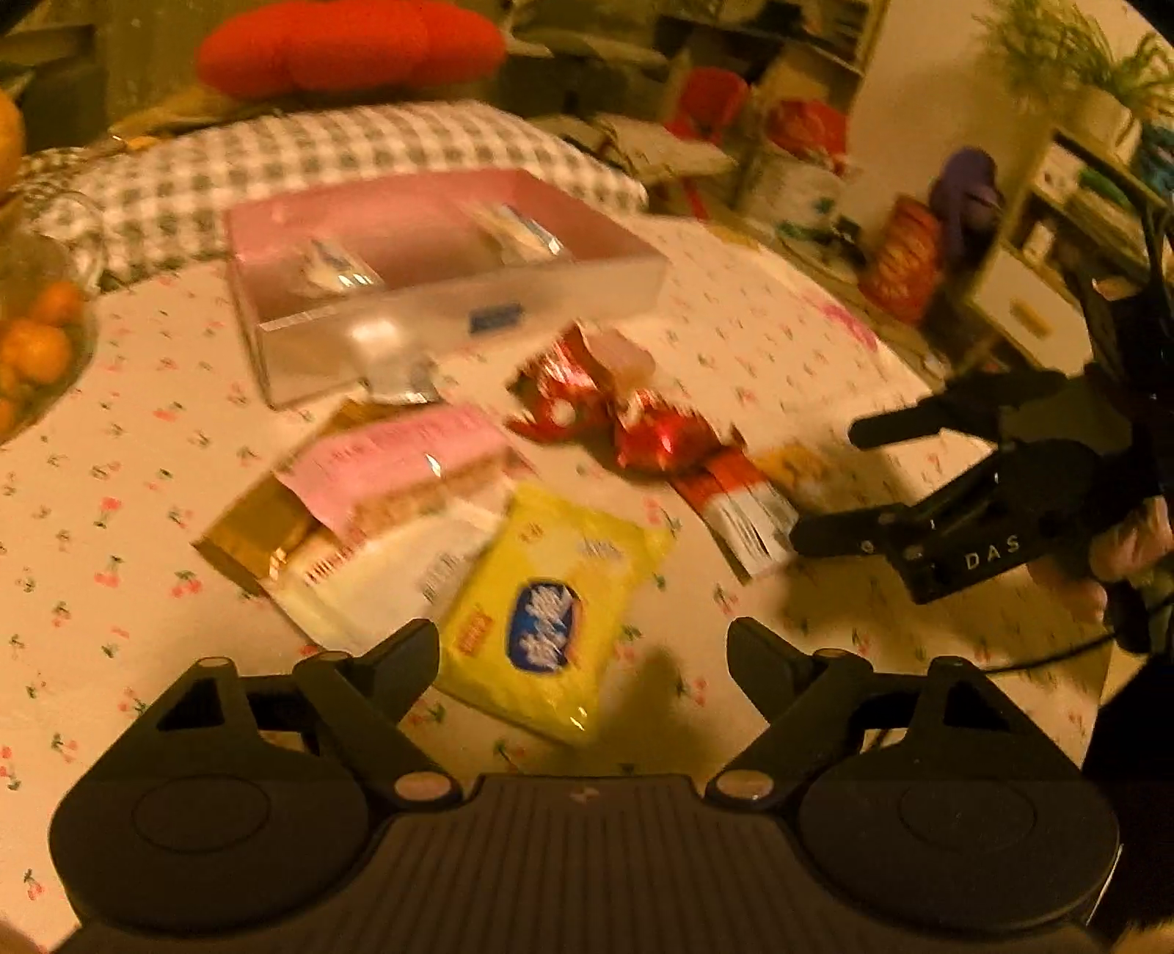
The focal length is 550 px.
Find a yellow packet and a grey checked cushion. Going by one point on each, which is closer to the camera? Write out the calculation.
Yellow packet: at (552, 609), depth ≈ 17.4 cm
Grey checked cushion: at (329, 153), depth ≈ 34.3 cm
Comparison: 17.4 < 34.3
Closer: yellow packet
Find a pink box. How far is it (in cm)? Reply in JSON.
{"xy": [454, 314], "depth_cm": 26.2}
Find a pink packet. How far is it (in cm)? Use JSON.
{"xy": [396, 463], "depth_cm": 18.6}
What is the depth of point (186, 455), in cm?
20.8
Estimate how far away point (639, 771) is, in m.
0.162
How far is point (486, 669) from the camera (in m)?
0.159
